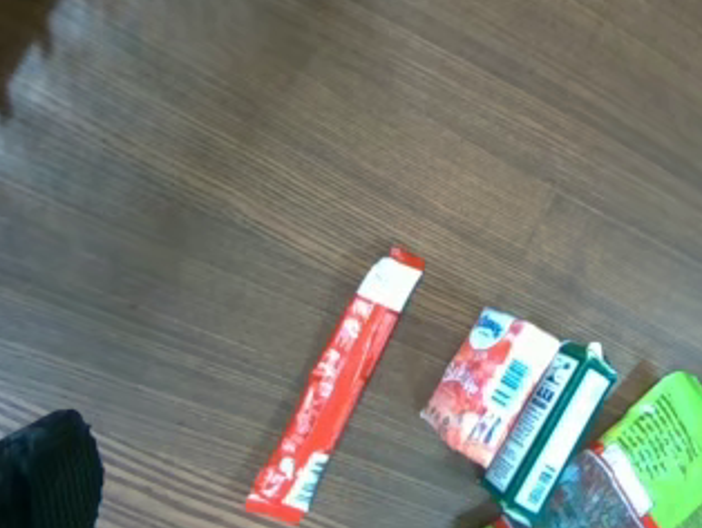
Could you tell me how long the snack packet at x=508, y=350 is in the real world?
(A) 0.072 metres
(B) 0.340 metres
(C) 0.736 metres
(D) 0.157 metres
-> (A) 0.072 metres
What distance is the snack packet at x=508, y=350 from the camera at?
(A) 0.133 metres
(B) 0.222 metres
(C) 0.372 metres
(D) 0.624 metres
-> (C) 0.372 metres
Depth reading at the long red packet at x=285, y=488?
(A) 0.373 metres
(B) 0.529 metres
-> (A) 0.373 metres
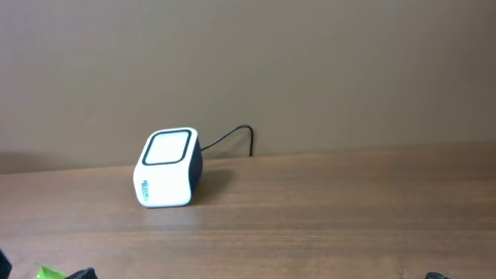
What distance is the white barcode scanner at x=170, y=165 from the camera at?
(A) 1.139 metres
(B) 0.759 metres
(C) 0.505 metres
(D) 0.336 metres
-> (C) 0.505 metres
